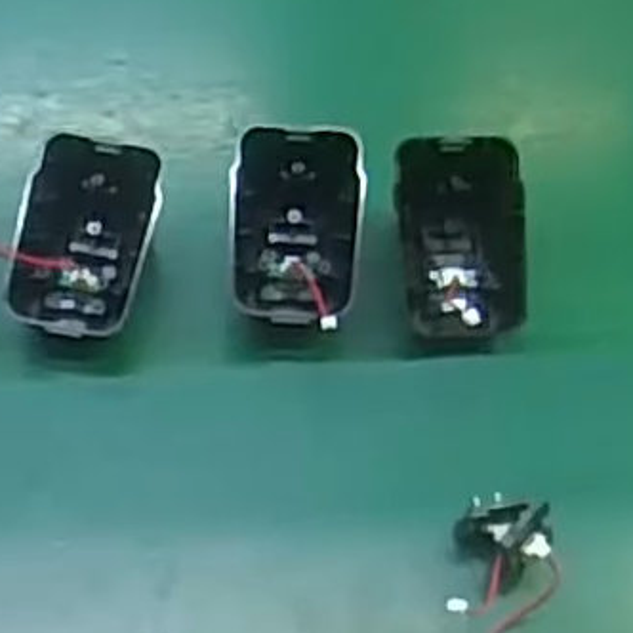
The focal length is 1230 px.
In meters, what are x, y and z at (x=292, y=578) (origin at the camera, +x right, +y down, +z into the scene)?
(-0.007, 0.080, 0.371)

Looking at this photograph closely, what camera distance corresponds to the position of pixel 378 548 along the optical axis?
38.6cm

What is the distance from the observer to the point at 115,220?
0.430m

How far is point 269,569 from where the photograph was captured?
373mm

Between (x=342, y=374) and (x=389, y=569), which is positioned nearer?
(x=389, y=569)

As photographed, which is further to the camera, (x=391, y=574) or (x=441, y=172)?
(x=441, y=172)

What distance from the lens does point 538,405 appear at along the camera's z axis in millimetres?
430

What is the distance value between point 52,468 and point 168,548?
0.047 m

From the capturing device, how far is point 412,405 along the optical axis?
43.2 centimetres

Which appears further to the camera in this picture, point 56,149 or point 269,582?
point 56,149

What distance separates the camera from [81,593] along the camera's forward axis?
363mm

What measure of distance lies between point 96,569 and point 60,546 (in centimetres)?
1.4

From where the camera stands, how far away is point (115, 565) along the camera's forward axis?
0.371 metres

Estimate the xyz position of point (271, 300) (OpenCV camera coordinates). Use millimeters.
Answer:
(-16, -6, 426)

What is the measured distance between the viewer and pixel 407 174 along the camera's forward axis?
16.89 inches

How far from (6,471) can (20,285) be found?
0.064 metres

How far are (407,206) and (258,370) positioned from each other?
76 mm

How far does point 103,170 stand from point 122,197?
1.1cm

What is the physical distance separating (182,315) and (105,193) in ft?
0.190

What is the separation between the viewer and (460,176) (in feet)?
1.424

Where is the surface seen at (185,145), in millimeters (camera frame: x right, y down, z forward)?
(-51, -66, 480)
